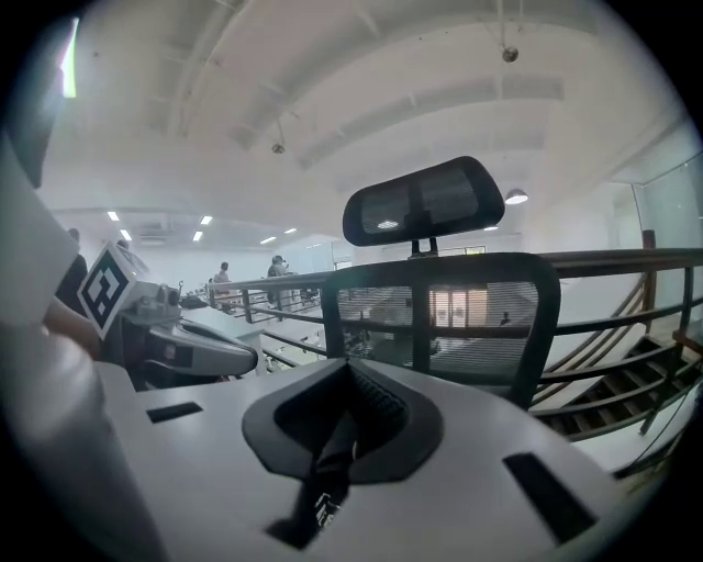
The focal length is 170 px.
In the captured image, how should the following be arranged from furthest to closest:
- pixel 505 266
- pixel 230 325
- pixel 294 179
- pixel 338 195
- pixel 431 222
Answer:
pixel 338 195 → pixel 294 179 → pixel 230 325 → pixel 431 222 → pixel 505 266

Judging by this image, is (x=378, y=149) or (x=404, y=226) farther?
(x=378, y=149)

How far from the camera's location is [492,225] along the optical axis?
9.86 inches

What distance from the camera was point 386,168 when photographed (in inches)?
145.94

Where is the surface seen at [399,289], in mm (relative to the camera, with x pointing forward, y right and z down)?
(380, 111, 28)

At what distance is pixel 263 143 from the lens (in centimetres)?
240.9

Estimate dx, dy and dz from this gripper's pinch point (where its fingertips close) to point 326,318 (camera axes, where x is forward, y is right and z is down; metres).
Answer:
(0.339, -0.063, 0.061)

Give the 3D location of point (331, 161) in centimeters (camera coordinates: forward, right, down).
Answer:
(352.3, -50.6, -280.1)

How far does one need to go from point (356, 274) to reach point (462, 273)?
0.249 meters

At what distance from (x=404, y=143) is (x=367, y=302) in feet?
12.913

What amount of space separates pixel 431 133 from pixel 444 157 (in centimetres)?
79.7

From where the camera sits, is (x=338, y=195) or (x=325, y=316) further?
(x=338, y=195)

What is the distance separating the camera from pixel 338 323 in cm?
44.4

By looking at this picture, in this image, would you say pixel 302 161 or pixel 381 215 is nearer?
pixel 381 215

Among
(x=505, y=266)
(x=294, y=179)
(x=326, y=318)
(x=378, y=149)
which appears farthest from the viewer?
(x=294, y=179)

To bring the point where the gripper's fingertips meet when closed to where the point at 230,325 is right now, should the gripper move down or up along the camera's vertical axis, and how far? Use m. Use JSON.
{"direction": "down", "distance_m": 0.243}

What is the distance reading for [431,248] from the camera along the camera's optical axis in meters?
0.382

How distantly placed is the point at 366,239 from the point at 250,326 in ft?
2.754

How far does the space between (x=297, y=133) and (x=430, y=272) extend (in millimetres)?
3719

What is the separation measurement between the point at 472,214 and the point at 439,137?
3.860 m

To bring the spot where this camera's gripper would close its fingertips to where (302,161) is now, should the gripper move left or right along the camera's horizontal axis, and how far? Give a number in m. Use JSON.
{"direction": "left", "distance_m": 1.180}

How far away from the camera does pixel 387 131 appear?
2.573 m

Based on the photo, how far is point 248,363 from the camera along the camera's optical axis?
0.133 metres

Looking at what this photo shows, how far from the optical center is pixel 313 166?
363.3cm

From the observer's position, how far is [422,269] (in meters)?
0.349

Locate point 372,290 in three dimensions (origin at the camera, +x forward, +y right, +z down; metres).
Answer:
(0.412, 0.052, 0.032)

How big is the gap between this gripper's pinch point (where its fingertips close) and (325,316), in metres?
0.351
